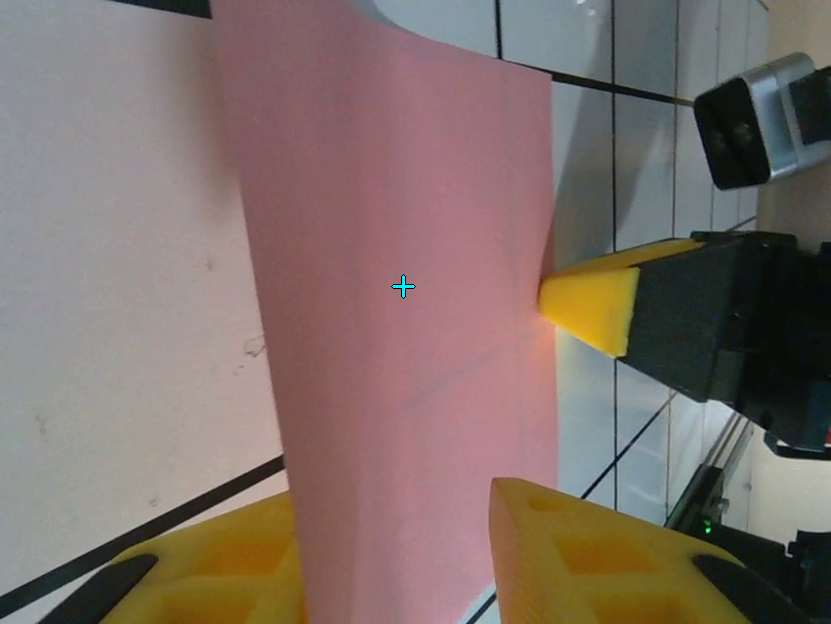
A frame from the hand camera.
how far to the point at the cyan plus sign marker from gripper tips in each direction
left: 0.5 centimetres / up: 1.3 centimetres / forward: 7.0 centimetres
